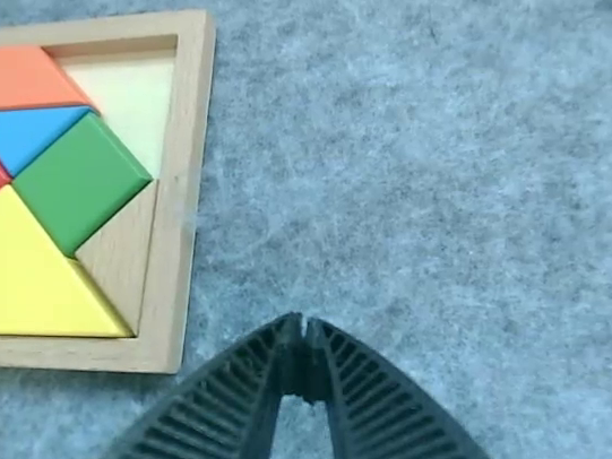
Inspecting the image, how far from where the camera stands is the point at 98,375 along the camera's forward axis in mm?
157

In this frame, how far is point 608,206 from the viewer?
0.450 ft

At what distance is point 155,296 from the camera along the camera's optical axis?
0.152 meters

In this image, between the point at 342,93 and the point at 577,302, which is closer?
the point at 577,302

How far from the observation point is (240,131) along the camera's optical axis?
16.9 centimetres

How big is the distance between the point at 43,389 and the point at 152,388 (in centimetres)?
3.5

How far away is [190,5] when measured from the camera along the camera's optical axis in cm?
18.9

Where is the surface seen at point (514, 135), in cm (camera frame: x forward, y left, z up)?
(14.8, -6.1, 2.8)

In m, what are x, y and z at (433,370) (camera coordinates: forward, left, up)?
(0.136, -0.035, -0.038)

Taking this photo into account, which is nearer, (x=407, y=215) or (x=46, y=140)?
(x=407, y=215)

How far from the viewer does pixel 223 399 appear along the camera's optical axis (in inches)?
3.82

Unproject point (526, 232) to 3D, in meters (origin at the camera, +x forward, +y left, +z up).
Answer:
(0.140, -0.062, -0.001)

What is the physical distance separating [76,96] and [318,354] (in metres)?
0.124

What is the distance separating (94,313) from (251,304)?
1.79 inches

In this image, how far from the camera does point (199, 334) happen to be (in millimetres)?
154

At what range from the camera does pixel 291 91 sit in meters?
0.169

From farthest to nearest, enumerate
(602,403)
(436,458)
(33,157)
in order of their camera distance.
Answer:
(33,157), (602,403), (436,458)

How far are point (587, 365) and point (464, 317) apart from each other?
0.033m

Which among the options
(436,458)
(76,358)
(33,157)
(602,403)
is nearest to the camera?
(436,458)

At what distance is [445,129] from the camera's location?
6.00 inches

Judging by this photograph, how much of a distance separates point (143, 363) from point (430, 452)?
9.2 centimetres
